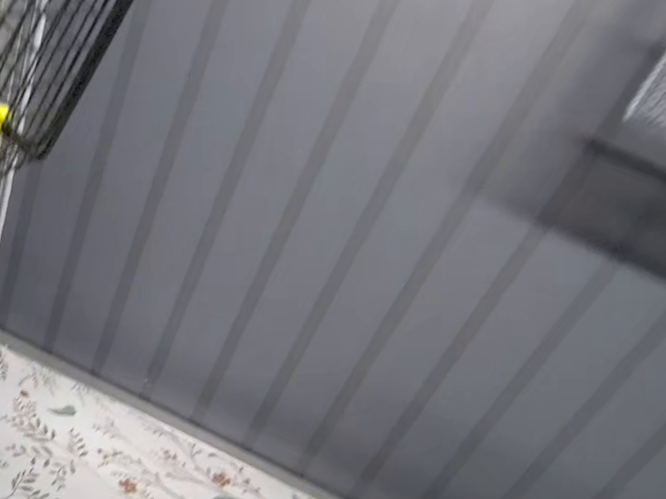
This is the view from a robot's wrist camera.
Determine the distance from pixel (84, 145) to pixel (310, 27). Use cm. Just the number.
20.3
Determine the distance from pixel (250, 429) to pixel (622, 45). Use cm. Just the number.
39.4
Determine the distance from pixel (199, 4) to pixel (351, 40). Use cm. Just the number.
11.5
From where this photo was taken, how far away is pixel (250, 429), in cm? Just the number.
60.0
What's the camera's distance to pixel (351, 40), in cm? Just the number.
49.6
